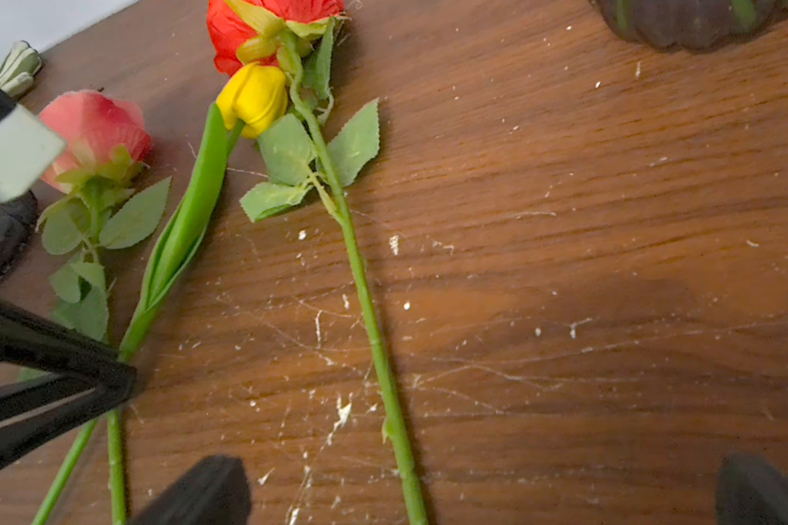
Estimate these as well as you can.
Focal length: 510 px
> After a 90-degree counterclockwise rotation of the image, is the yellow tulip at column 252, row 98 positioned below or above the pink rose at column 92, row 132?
Above.
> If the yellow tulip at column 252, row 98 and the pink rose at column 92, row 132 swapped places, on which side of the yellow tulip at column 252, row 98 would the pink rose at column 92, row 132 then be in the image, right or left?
Right.
